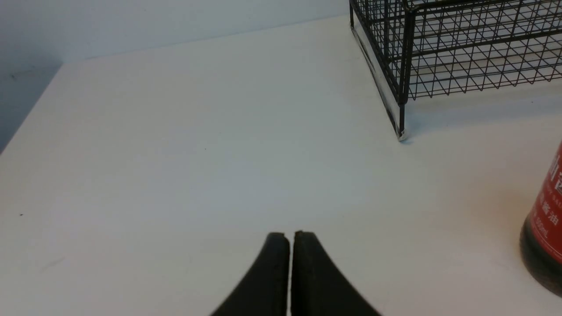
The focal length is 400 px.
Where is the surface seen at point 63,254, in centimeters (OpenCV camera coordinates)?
(-16.2, 6.7, 29.3)

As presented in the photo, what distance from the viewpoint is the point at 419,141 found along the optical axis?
343mm

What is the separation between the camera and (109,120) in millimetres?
420

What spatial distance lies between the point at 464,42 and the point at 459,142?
187 mm

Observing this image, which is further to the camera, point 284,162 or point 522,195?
point 284,162

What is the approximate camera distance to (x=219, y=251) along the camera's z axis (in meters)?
0.279

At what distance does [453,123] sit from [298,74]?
174 millimetres

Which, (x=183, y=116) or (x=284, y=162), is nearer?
(x=284, y=162)

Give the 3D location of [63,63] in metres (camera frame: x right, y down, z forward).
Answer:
(-0.308, -0.139, 0.557)

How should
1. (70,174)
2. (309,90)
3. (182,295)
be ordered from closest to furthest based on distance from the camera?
(182,295) < (70,174) < (309,90)

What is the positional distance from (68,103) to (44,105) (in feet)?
0.104

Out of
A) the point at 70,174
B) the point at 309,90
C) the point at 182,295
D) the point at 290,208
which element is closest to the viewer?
the point at 182,295

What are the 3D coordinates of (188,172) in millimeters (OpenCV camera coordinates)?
(-82, 8, 343)

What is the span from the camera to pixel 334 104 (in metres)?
0.395

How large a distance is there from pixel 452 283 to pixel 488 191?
3.44 inches

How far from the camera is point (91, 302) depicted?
0.260 meters

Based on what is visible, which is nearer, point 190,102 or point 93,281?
point 93,281

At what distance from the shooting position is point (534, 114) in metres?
0.355

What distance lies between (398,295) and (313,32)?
14.81 inches

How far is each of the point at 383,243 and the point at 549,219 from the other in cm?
9.6

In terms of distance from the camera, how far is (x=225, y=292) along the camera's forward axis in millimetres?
255

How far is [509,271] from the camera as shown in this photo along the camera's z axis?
246 millimetres

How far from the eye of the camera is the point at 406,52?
11.25 inches
